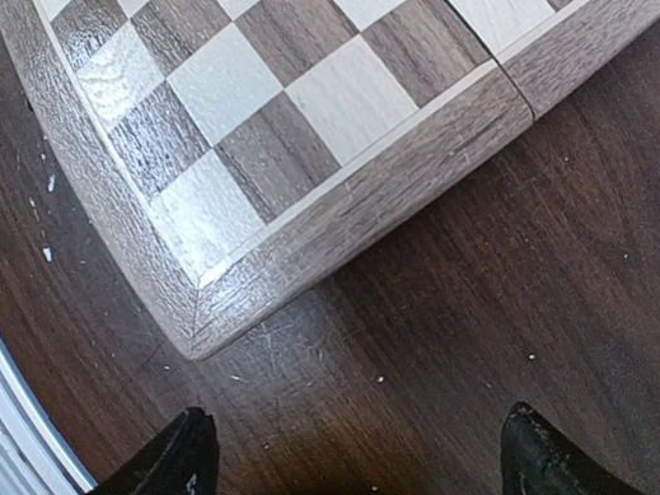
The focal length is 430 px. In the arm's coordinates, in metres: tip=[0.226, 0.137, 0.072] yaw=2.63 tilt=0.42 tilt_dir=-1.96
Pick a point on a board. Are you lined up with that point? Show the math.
Board: at (260, 76)
Where the gripper would land: (365, 346)
Offset right in the picture ≈ -0.031 m
Offset up in the picture ≈ 0.094 m
Picture right, in the arm's axes = (cos(yaw), sin(yaw)) = (cos(2.63), sin(2.63)) = (-0.872, 0.490)
Picture up, in the arm's axes = (-sin(yaw), cos(yaw)) = (-0.490, -0.872)
Move = offset right × picture right + offset up × picture up = -0.031 × (-0.872, 0.490) + 0.094 × (-0.490, -0.872) = (-0.019, -0.097) m
Target = tip + move = (0.226, 0.137) + (-0.019, -0.097) = (0.207, 0.040) m
Length of the move = √((-0.019)² + (-0.097)²) = 0.099 m
Lined up (within 0.02 m)? 0.099 ≥ 0.02, so no
